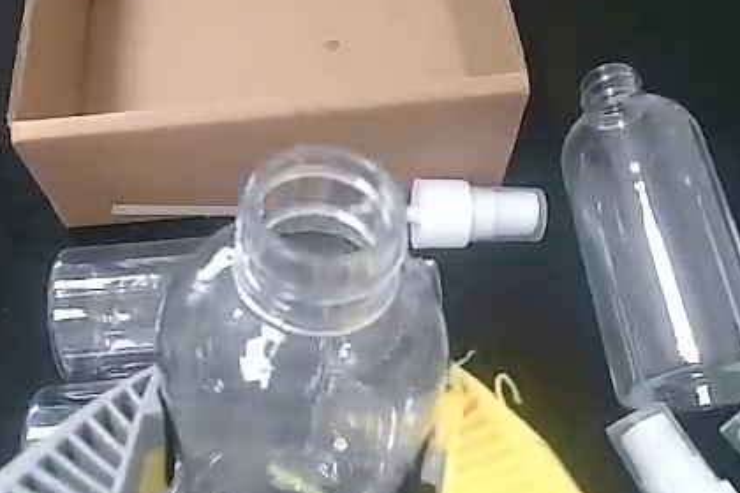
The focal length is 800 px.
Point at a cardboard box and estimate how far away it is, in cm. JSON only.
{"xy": [236, 2], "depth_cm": 32.5}
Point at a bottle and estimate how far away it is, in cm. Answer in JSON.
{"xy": [688, 335], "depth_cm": 20.9}
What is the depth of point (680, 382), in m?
0.210
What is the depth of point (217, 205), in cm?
26.2
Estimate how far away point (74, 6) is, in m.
0.304
